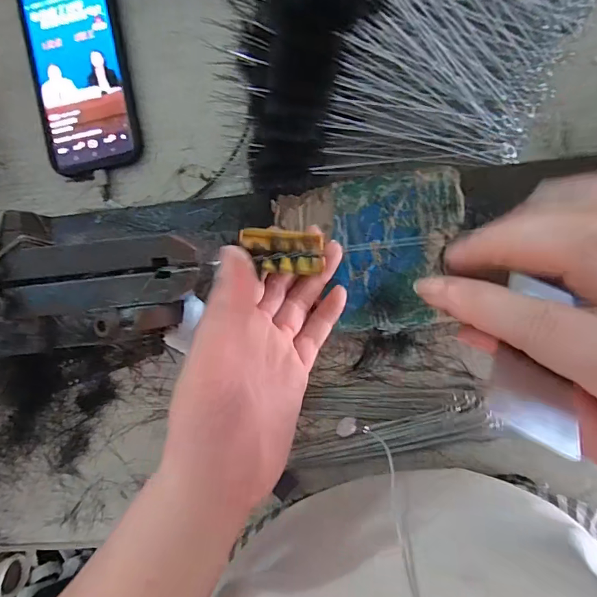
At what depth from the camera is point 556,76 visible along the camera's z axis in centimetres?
32.9

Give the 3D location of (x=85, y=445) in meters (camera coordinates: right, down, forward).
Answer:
(-0.189, 0.130, 0.371)

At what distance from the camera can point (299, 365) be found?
24.8 centimetres

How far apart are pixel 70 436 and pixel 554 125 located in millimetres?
476

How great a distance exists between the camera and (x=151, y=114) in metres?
0.344

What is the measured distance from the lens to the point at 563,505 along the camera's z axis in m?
0.329

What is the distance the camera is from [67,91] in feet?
1.111

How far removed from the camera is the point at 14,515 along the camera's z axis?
0.377 m

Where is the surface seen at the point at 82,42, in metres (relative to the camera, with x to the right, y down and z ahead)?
(-0.176, -0.208, 0.335)

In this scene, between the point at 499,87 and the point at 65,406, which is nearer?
the point at 499,87

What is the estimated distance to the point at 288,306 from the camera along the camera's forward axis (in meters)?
0.254

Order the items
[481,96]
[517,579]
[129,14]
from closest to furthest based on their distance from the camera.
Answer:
[517,579], [481,96], [129,14]

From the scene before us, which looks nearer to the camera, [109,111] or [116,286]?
[116,286]

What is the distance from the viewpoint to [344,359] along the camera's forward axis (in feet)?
1.166

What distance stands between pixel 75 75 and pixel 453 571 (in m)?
0.420

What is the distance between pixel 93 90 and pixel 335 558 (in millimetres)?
379

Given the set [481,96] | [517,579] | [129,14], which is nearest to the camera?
[517,579]

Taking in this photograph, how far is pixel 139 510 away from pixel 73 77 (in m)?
0.332

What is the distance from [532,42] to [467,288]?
0.264 metres

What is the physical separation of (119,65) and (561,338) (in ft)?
1.201

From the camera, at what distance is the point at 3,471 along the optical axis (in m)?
0.374

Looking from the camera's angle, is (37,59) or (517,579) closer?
(517,579)

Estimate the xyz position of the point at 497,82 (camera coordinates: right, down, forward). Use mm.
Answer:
(142, -156, 308)
